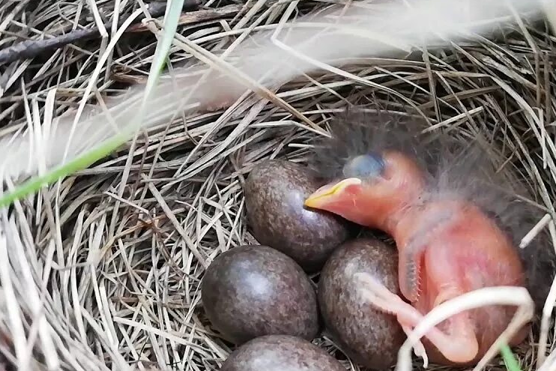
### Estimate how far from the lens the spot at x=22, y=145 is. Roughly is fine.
~125mm

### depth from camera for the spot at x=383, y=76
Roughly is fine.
~151mm

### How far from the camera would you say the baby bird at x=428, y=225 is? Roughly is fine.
~146mm

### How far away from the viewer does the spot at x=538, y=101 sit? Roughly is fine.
~140mm

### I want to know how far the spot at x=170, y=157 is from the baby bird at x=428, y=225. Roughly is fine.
~41mm

